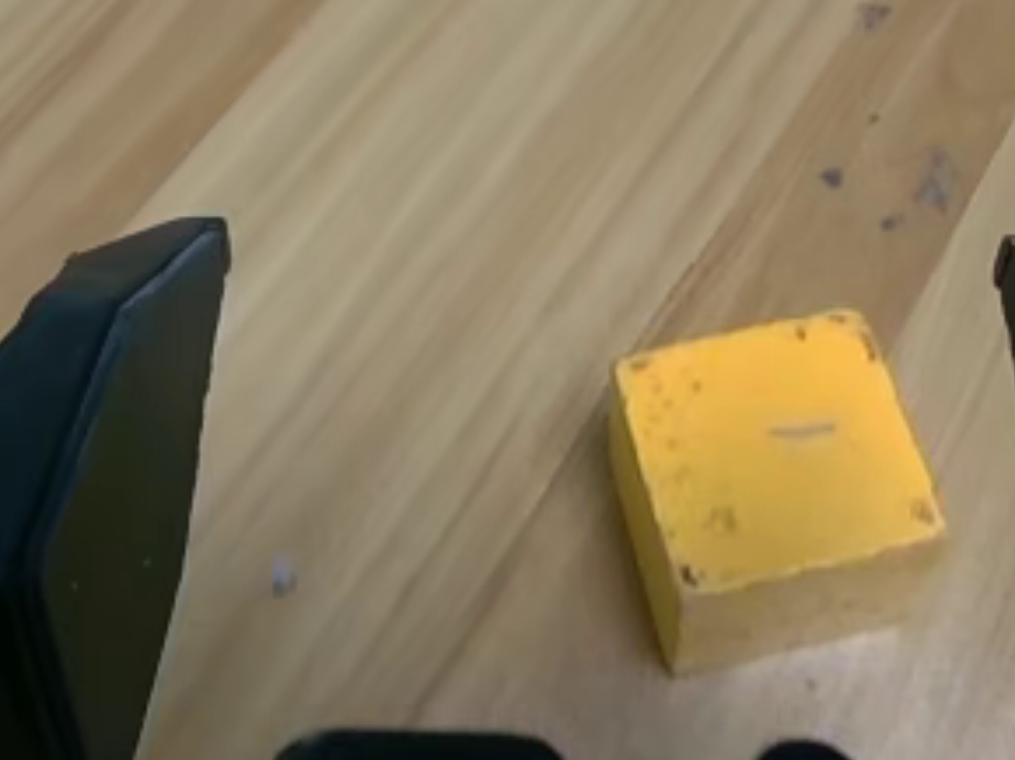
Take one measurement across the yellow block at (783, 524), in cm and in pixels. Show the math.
True size ≈ 4.9 cm
Opposite edges: (735, 330), (813, 643)
Apparent size = √((813 − 735)² + (643 − 330)²) = 323 px
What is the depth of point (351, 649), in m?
0.216
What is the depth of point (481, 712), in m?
0.210
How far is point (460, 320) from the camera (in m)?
0.247
